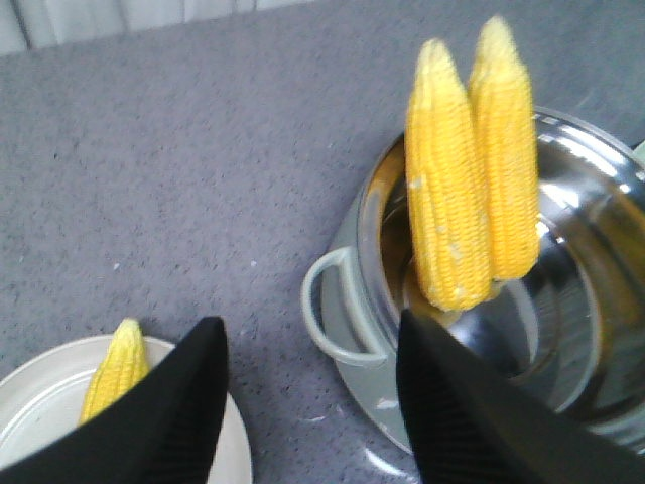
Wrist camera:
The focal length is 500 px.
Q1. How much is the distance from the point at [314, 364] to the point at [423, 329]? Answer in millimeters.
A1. 300 mm.

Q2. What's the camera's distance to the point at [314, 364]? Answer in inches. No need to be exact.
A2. 15 in.

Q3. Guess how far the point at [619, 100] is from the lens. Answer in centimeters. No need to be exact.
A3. 60 cm.

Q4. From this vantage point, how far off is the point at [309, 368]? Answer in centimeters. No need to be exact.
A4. 39 cm.

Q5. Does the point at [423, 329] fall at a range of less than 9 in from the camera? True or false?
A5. True.

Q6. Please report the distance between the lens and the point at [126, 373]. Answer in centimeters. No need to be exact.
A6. 33 cm.

